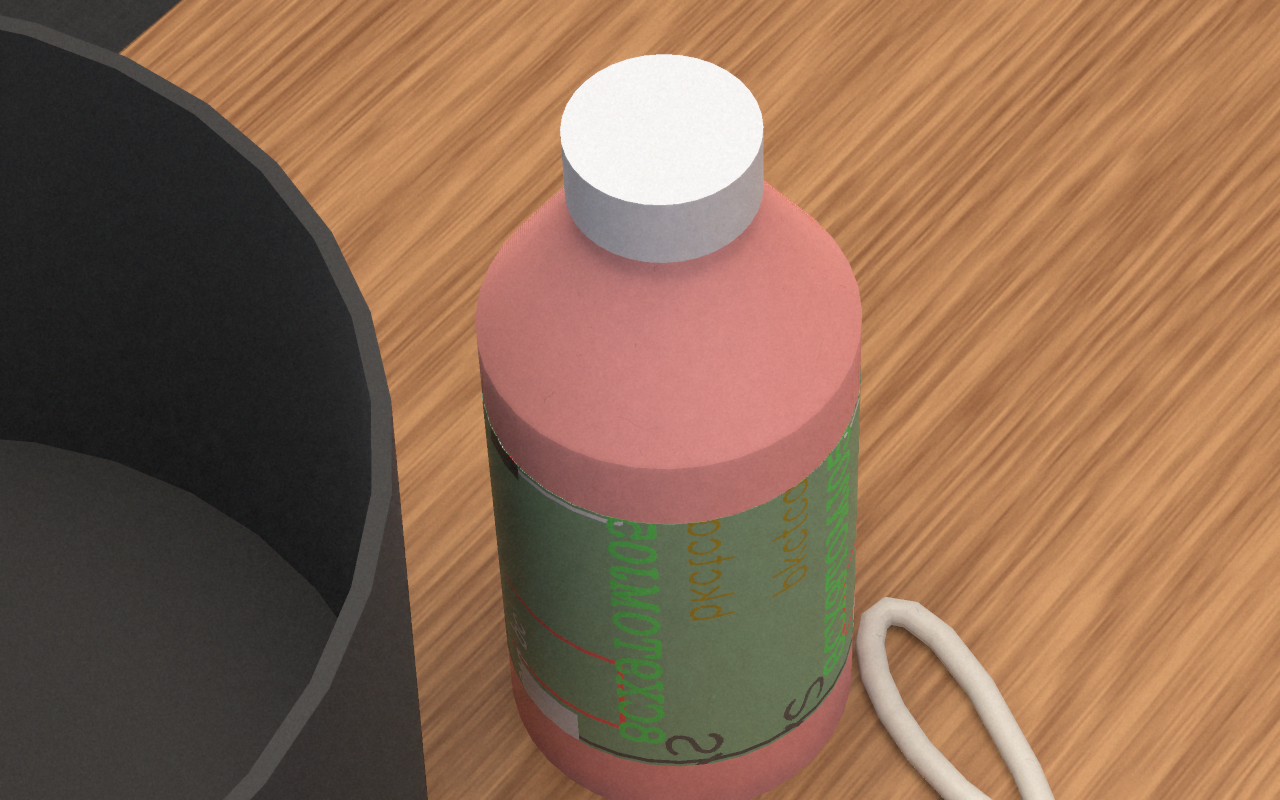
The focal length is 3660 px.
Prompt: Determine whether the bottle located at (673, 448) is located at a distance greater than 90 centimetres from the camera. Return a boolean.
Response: false

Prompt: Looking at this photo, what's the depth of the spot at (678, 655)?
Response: about 59.5 centimetres

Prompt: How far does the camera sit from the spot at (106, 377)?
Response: about 65.9 centimetres

